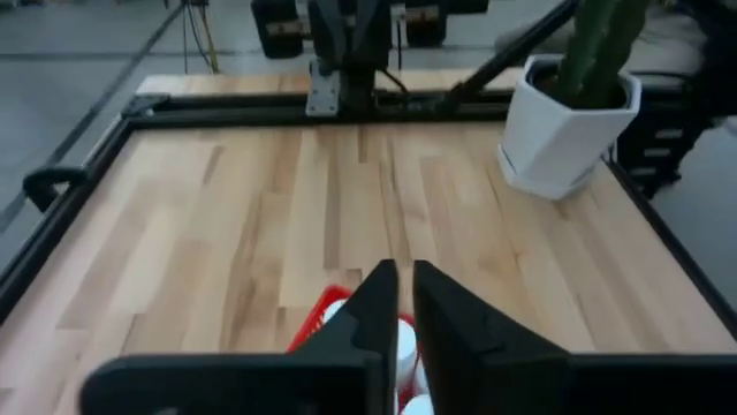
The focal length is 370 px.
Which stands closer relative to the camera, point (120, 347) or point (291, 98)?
point (120, 347)

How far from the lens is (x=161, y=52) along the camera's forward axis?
2.74m

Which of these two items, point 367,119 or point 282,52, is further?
point 367,119

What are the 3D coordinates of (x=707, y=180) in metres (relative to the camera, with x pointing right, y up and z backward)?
(1.533, 0.140, -1.683)

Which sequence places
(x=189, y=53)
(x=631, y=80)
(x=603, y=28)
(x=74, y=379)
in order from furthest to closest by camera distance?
(x=189, y=53) → (x=631, y=80) → (x=603, y=28) → (x=74, y=379)

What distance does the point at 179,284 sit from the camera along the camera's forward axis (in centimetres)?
40.4

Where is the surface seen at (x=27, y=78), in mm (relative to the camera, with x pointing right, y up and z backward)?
(-2295, 878, -2460)

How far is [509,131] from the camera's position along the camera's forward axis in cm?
48.2

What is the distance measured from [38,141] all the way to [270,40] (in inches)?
93.15

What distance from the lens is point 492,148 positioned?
1.866 ft

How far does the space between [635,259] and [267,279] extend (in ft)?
1.37

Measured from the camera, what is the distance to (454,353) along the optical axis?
0.07 m

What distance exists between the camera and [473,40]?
2.66m

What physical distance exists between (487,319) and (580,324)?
0.37 meters

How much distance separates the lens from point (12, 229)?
158.1 cm

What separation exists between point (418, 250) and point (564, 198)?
8.64 inches

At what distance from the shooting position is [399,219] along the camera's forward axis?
46.9cm
